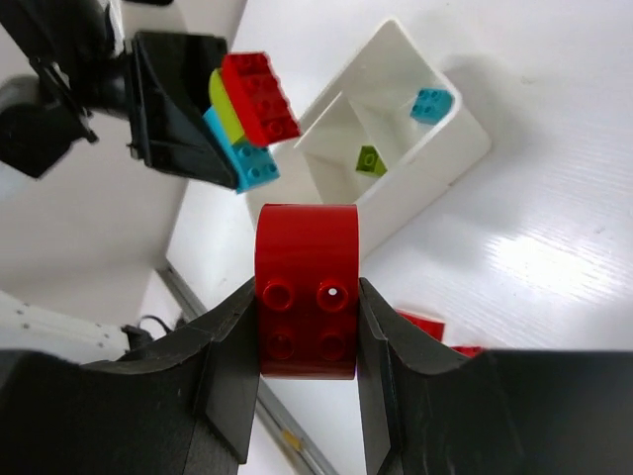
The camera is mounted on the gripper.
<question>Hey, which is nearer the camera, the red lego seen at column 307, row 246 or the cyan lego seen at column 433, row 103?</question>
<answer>the red lego</answer>
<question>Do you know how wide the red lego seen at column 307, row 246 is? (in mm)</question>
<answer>around 31 millimeters</answer>
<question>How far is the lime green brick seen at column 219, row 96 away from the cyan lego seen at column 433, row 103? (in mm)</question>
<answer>around 227 millimeters</answer>
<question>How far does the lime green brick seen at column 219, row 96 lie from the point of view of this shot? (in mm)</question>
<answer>around 262 millimeters</answer>
